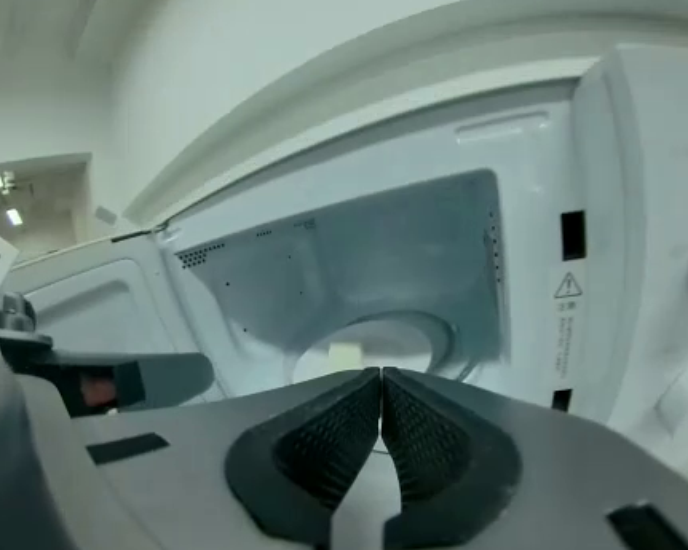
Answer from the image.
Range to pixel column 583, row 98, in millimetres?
50
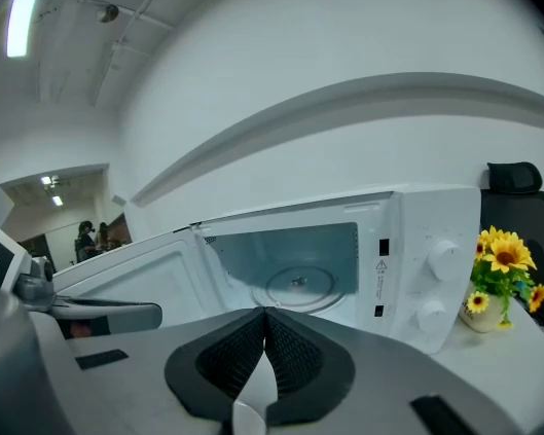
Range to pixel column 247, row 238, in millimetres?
482
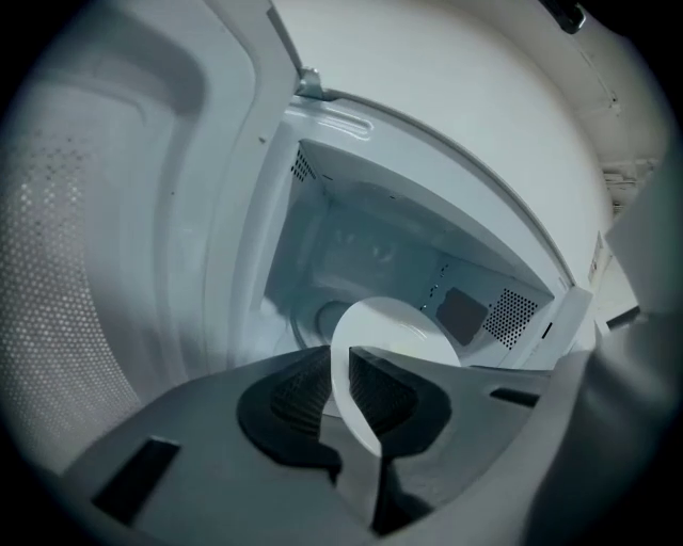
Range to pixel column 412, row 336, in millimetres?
150
